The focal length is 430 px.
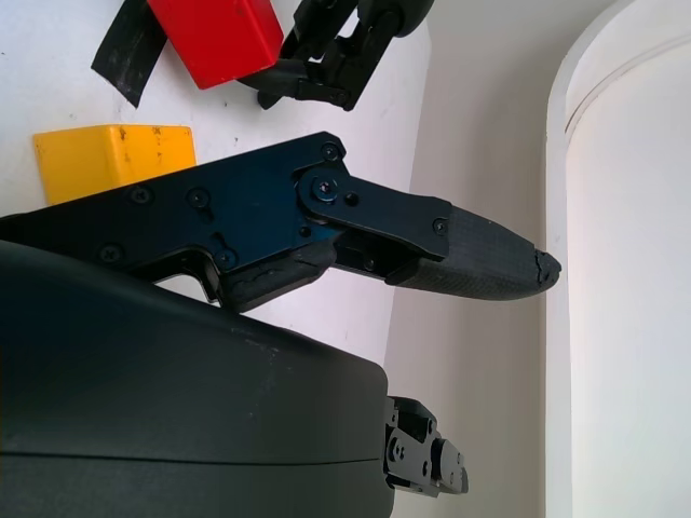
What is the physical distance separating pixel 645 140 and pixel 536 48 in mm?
350

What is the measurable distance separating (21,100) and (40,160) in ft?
0.08

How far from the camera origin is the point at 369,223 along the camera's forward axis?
0.09 meters

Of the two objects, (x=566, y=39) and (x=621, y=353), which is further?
(x=566, y=39)

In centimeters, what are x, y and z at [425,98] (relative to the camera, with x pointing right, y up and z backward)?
(19.4, 43.7, -114.3)

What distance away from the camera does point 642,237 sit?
886 millimetres

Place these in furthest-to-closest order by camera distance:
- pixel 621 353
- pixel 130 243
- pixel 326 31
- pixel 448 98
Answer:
pixel 448 98, pixel 621 353, pixel 326 31, pixel 130 243

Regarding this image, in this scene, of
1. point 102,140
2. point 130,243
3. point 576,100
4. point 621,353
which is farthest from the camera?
point 576,100

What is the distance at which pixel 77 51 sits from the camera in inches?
7.61

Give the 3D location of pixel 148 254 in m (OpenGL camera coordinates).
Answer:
(-0.036, 0.001, -0.075)

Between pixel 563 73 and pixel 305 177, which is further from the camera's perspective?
pixel 563 73

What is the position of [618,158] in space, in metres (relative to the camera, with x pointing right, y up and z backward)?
(0.606, 0.234, -0.964)

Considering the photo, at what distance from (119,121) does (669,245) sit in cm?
100.4

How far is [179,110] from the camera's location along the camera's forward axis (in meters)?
0.26

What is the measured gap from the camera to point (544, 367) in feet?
2.37

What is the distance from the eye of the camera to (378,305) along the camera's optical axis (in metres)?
0.70

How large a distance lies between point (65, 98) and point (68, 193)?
0.152ft

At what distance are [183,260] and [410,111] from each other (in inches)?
30.26

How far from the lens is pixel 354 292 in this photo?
591 millimetres

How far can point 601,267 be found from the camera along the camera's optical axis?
0.90m

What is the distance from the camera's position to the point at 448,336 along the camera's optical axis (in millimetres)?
990

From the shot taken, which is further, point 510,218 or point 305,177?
point 510,218
